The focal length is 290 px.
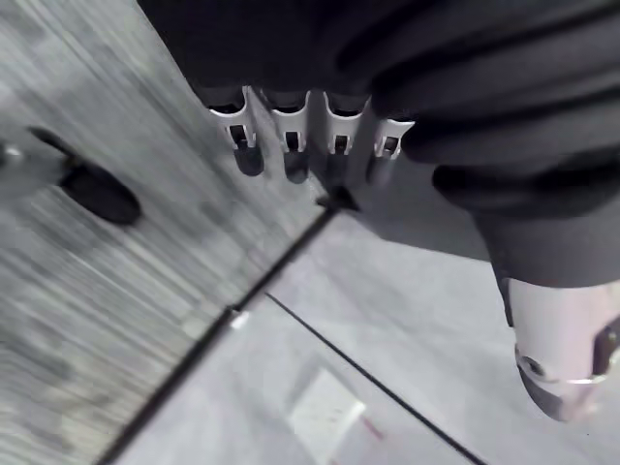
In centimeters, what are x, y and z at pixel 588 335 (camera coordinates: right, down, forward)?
(10.8, 3.7, 11.7)

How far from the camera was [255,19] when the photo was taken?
0.06 meters

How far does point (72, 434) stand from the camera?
578 mm

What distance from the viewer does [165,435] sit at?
607 millimetres

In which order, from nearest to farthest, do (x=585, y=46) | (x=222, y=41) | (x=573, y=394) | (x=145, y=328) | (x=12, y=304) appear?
1. (x=585, y=46)
2. (x=222, y=41)
3. (x=573, y=394)
4. (x=12, y=304)
5. (x=145, y=328)

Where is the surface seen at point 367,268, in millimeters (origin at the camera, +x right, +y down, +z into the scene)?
(98, 54, 584)

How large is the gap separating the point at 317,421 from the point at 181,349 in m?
0.40

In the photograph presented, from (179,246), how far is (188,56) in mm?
614

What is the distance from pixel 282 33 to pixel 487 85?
4.5cm

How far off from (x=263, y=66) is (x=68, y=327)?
68.7 centimetres

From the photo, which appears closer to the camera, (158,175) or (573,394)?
(573,394)

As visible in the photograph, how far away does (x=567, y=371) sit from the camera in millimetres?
133

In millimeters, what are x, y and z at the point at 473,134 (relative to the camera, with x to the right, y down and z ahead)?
(38, -26, 72)

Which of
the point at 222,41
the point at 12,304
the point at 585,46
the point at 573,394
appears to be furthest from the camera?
the point at 12,304

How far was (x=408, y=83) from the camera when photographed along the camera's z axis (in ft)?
0.20

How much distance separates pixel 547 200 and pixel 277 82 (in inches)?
3.14

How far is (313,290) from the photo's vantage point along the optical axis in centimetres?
63.8

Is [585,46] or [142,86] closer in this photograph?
[585,46]

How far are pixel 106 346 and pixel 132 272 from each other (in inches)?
6.10

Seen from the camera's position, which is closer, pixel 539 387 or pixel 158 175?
pixel 539 387

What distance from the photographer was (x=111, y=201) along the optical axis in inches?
21.22

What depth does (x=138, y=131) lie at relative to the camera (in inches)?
21.68

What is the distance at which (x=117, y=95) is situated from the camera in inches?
20.70
